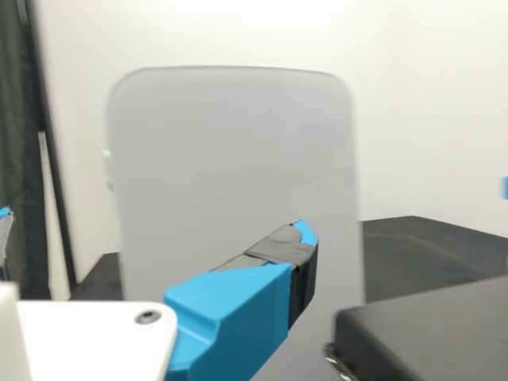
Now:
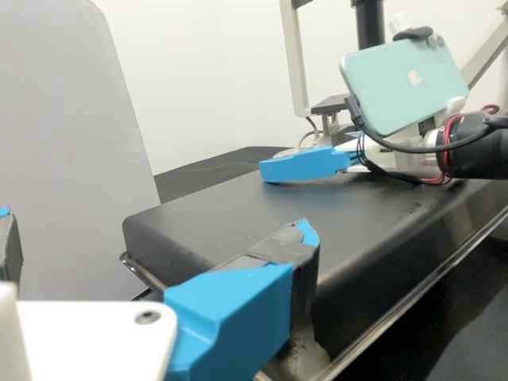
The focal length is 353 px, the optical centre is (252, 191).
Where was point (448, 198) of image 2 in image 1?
out of view
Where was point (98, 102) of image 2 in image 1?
[333, 183]
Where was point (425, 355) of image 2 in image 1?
out of view
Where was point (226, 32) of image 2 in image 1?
[414, 94]
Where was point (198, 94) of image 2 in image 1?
[371, 154]
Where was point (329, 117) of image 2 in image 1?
out of view
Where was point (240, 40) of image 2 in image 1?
[430, 104]
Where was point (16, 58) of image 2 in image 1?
[278, 138]
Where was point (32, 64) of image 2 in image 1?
[289, 144]
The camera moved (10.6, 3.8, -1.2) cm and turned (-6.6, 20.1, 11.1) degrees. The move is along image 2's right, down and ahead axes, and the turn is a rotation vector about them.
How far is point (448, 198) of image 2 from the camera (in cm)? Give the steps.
Same point in image 1: out of view, so can't triangulate
Estimated depth: about 26.0 cm
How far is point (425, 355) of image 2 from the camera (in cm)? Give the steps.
Same point in image 1: out of view, so can't triangulate
Estimated depth: about 24.1 cm
